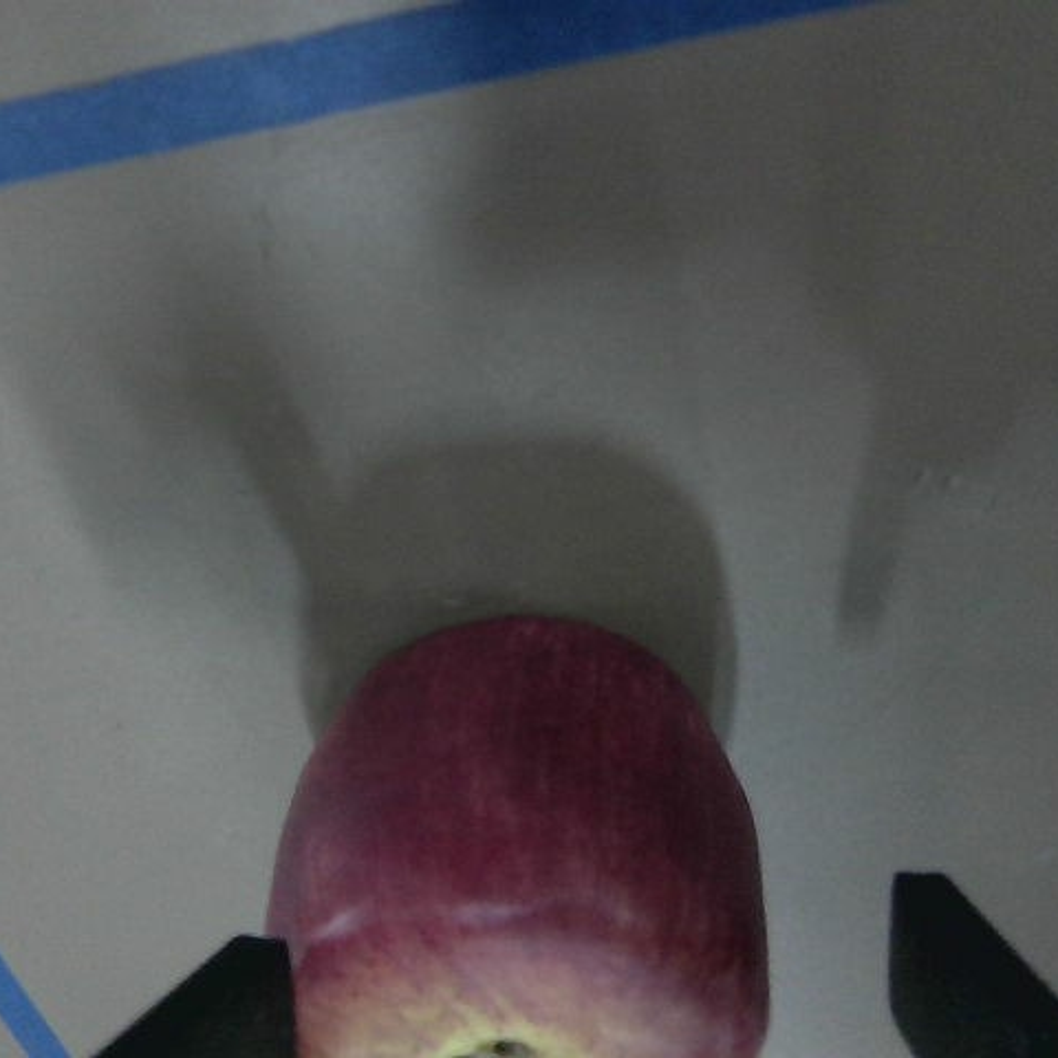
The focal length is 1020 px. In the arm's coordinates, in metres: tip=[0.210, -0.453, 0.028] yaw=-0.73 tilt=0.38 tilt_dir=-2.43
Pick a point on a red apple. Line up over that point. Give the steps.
Red apple: pixel (519, 876)
Going straight down, the gripper lands at: (572, 899)
Offset right in the picture ≈ -0.008 m
Offset up in the picture ≈ 0.024 m
Picture right, in the arm's axes = (cos(yaw), sin(yaw)) = (cos(-0.73), sin(-0.73)) = (0.745, -0.667)
Picture up, in the arm's axes = (-sin(yaw), cos(yaw)) = (0.667, 0.745)
Move = offset right * picture right + offset up * picture up = -0.008 * (0.745, -0.667) + 0.024 * (0.667, 0.745) = (0.010, 0.023) m
Target = tip + move = (0.210, -0.453) + (0.010, 0.023) = (0.220, -0.430) m
Distance to move = sqrt(0.010^2 + 0.023^2) = 0.025 m
Lined up before moving (within 0.02 m)? 0.025 >= 0.02, so no
